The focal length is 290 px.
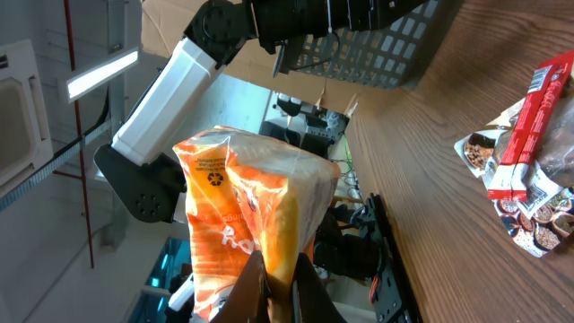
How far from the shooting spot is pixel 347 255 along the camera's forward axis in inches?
18.10

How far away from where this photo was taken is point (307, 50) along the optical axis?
0.497m

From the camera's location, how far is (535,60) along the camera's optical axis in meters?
0.322

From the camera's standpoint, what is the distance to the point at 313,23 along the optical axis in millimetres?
346

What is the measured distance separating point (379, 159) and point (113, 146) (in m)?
0.500

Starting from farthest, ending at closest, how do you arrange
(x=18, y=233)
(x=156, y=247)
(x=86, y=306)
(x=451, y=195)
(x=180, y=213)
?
(x=156, y=247), (x=86, y=306), (x=18, y=233), (x=180, y=213), (x=451, y=195)

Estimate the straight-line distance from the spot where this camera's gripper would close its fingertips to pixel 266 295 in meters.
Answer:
0.016

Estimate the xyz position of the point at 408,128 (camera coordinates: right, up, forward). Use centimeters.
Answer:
(23.5, 6.0, 54.9)

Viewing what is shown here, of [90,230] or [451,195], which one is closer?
[451,195]

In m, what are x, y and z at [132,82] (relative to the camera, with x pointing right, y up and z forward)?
(-1.773, 0.913, 3.373)

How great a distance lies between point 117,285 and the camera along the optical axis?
361.6 cm

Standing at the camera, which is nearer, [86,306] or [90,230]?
[86,306]

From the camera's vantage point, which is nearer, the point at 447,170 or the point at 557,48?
the point at 557,48

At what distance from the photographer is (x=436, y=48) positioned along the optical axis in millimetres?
530

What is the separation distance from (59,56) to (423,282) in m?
3.487

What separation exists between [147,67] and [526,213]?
368.2 cm

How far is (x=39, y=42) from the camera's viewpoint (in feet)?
8.227

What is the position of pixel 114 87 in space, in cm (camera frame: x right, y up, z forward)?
(-190.3, 81.6, 323.5)

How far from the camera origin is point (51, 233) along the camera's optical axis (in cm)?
350.4

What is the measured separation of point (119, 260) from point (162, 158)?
4.197 meters

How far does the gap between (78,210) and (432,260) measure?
4349 mm

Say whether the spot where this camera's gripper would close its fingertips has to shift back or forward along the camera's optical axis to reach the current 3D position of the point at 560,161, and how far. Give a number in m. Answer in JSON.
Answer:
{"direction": "forward", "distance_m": 0.138}

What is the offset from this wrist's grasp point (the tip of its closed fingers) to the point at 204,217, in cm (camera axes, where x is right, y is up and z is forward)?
(-3.1, 1.3, 1.8)

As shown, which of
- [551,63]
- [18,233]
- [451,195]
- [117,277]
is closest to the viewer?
[551,63]

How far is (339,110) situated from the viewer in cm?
94.2

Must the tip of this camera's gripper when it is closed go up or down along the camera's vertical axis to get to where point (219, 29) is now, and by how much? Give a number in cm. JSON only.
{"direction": "up", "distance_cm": 18.7}

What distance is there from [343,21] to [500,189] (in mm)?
242
